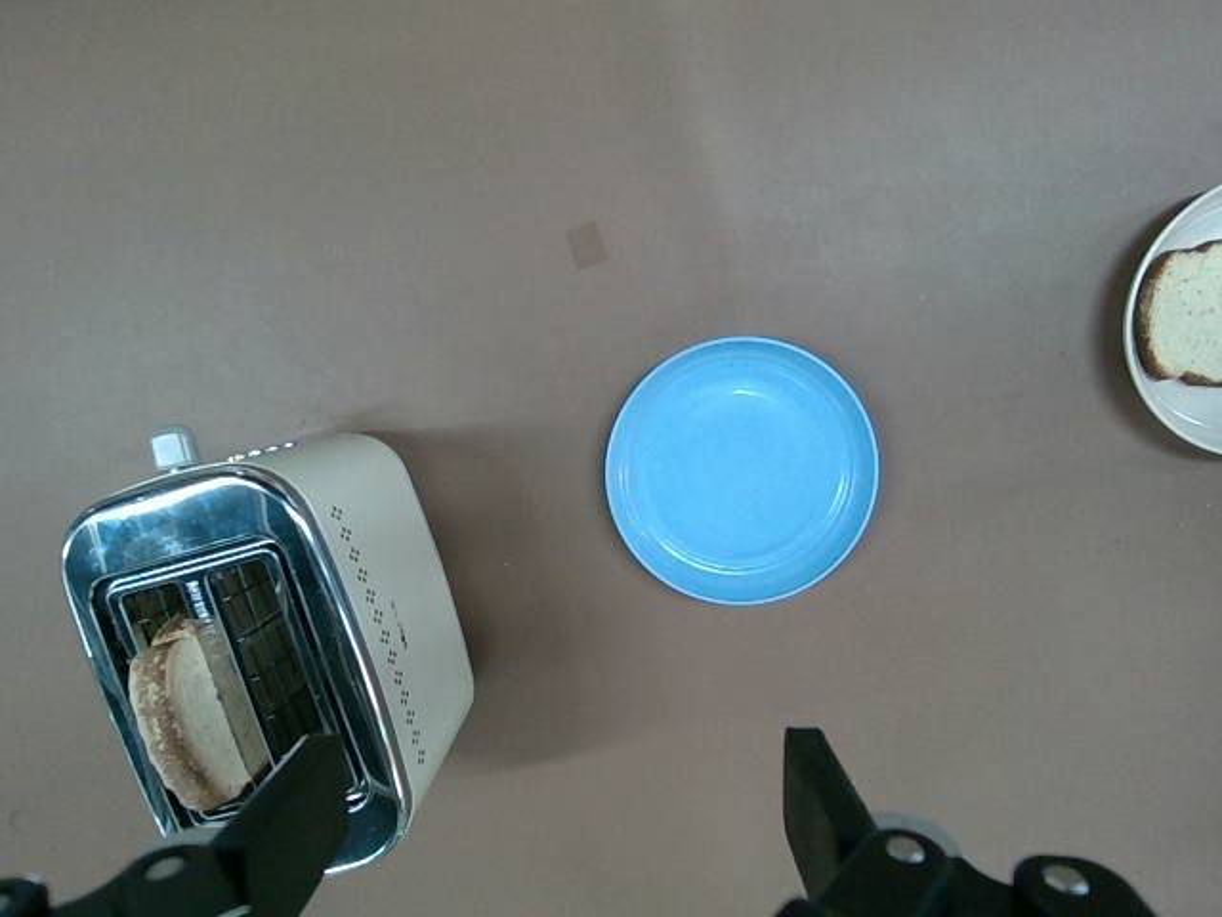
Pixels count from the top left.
hey which is further back, the slice at pixel [1180, 285] or the toaster
[A] the toaster
[B] the slice

B

Can the hand, opened 310 mm, get around the blue plate?
[A] Yes
[B] No

A

